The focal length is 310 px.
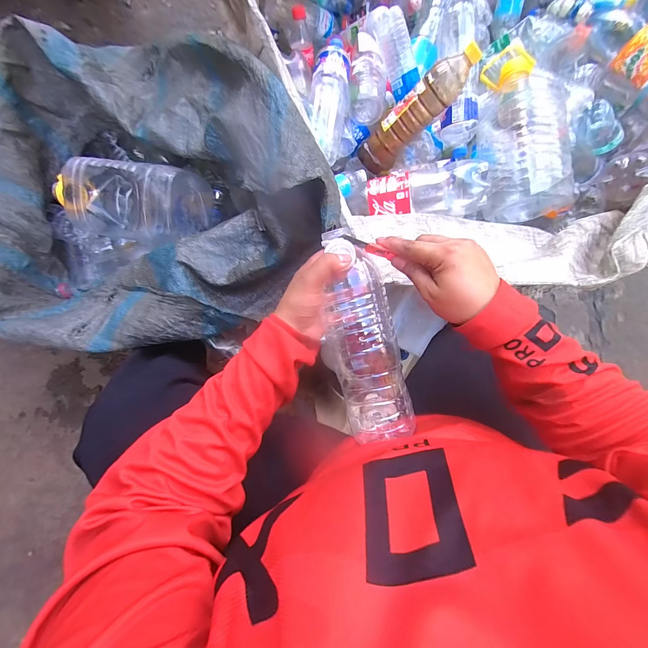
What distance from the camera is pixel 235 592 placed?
0.580ft

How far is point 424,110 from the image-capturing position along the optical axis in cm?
61.6

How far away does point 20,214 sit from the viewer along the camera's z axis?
1.948ft

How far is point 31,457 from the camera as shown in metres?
0.688

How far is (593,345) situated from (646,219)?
0.689 meters

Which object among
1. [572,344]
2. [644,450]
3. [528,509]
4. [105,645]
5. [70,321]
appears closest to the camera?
[105,645]

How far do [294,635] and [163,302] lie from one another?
0.460 meters

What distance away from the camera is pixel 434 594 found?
0.164 m

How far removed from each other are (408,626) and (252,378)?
0.653 ft

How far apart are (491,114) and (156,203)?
68.0 cm

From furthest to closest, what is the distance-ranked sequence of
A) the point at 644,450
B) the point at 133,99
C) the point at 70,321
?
the point at 133,99, the point at 70,321, the point at 644,450

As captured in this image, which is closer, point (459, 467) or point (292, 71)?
point (459, 467)

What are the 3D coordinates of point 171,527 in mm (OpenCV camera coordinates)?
(-108, 144, 218)

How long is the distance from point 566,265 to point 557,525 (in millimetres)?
468

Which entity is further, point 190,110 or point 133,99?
point 133,99

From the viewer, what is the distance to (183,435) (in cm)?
26.9

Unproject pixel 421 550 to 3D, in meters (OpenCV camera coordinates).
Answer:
(0.061, 0.142, 0.193)

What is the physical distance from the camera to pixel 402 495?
0.228 meters

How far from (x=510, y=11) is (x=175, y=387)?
3.345 feet

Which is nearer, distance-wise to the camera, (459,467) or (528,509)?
(528,509)

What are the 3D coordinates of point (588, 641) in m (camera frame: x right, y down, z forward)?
(0.112, 0.134, 0.130)

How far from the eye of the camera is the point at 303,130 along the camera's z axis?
43.5cm

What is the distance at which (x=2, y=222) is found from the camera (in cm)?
56.9
